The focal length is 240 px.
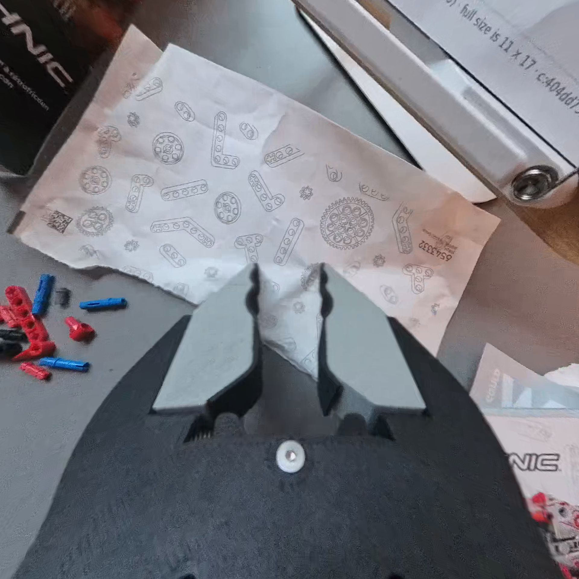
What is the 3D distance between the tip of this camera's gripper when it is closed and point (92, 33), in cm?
21.1

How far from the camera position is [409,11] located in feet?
0.294

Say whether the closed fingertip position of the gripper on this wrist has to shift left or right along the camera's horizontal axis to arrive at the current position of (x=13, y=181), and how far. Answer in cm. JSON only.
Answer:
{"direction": "left", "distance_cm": 18.0}

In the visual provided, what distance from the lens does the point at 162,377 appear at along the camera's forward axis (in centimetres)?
7.0

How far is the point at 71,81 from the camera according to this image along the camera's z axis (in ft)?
0.546

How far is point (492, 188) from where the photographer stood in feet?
0.319

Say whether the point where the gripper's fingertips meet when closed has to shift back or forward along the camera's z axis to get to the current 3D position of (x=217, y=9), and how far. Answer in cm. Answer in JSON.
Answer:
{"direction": "forward", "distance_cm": 3.4}

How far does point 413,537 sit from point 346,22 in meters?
0.153

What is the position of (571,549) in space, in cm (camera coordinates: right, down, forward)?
(12.8, 11.8, 11.0)

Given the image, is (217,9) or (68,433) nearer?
(68,433)

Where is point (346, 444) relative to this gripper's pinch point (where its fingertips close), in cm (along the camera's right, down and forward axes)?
(1.3, 4.7, -10.1)

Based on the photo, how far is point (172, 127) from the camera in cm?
14.9

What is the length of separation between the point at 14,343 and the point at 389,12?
24.3 centimetres

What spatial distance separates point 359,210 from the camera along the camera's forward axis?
139mm

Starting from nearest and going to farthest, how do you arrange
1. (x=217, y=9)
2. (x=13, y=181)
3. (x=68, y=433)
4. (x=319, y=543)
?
1. (x=319, y=543)
2. (x=68, y=433)
3. (x=13, y=181)
4. (x=217, y=9)

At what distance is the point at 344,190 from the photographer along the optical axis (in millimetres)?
139

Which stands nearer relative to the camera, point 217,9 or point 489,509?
point 489,509

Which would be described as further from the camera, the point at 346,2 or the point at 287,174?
the point at 287,174

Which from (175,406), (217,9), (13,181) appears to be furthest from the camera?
(217,9)

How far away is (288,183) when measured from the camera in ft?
0.465

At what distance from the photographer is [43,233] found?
0.477ft

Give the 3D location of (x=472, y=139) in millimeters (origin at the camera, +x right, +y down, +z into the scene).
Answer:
(65, -53, 87)

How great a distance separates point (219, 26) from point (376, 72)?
168 mm

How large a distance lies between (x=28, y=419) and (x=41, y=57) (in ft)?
0.699

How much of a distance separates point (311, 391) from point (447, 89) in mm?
147

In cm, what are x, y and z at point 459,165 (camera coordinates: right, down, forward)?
(11.6, -8.5, 16.6)

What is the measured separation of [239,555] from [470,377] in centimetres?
15.8
